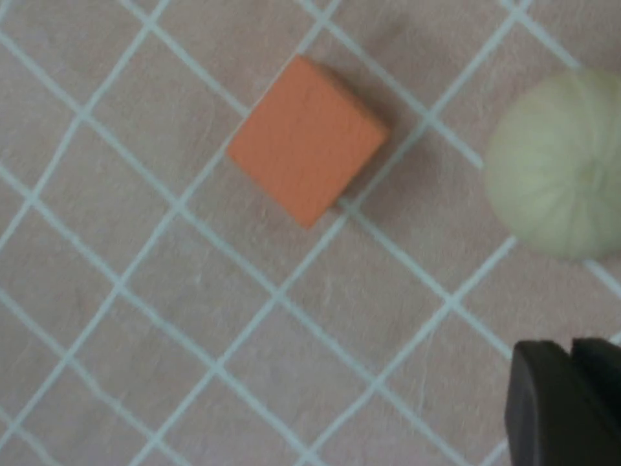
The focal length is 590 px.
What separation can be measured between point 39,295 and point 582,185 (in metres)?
0.203

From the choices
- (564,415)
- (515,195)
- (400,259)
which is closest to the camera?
(564,415)

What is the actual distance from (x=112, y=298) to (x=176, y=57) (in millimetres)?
95

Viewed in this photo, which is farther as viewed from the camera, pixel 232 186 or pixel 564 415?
pixel 232 186

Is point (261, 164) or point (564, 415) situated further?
point (261, 164)

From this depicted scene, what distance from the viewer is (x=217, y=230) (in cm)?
22.0

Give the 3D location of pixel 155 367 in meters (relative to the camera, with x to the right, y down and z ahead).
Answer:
(-0.061, 0.053, 0.233)

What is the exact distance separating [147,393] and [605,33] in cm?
20.8

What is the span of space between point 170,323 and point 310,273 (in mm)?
60

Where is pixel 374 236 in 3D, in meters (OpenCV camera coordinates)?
(0.023, 0.001, 0.208)

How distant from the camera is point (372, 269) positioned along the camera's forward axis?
210mm

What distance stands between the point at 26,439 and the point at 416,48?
221 mm

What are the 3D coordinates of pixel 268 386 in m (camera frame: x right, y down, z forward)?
(-0.016, 0.059, 0.225)

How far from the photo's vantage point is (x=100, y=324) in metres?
0.235

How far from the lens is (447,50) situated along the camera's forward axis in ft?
0.631

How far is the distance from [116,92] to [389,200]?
0.108 m

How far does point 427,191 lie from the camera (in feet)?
0.660

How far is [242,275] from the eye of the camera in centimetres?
22.1

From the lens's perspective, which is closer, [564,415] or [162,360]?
[564,415]

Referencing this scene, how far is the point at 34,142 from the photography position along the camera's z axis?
23.1 centimetres

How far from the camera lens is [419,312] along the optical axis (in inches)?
8.19

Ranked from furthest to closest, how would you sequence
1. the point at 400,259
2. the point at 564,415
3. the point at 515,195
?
the point at 400,259 → the point at 515,195 → the point at 564,415

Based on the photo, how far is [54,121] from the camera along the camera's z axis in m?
0.228
